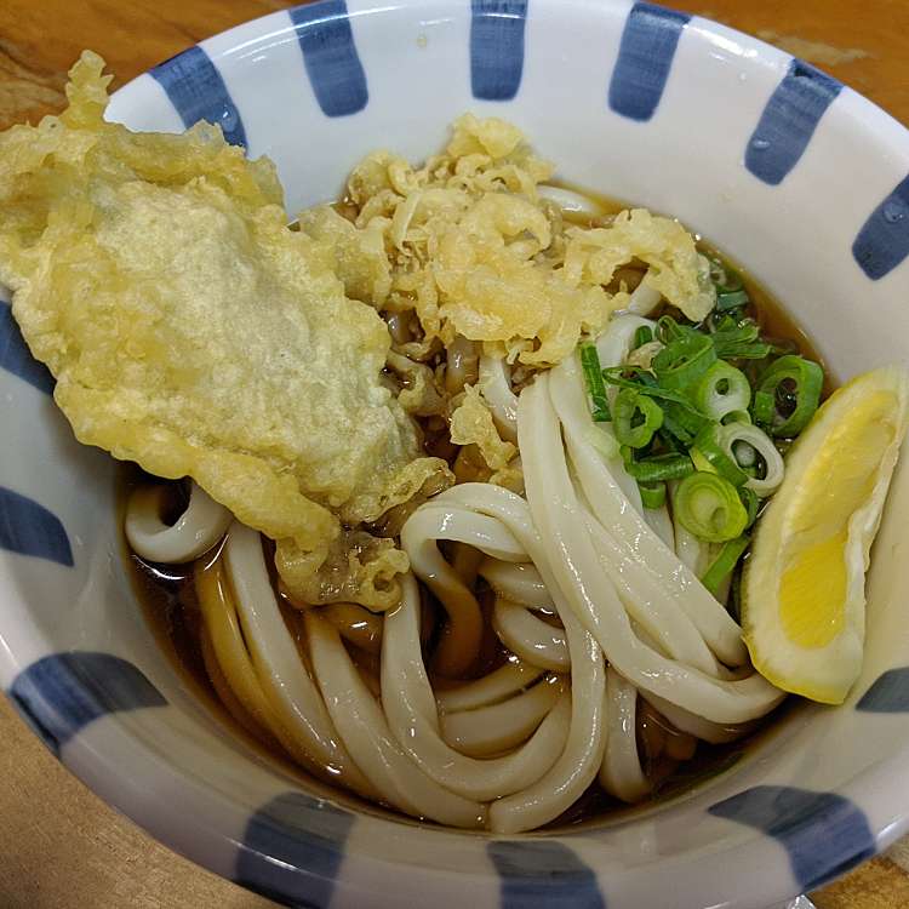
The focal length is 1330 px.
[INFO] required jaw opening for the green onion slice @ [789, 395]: 1.7 centimeters
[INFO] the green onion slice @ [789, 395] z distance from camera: 28.3 centimeters
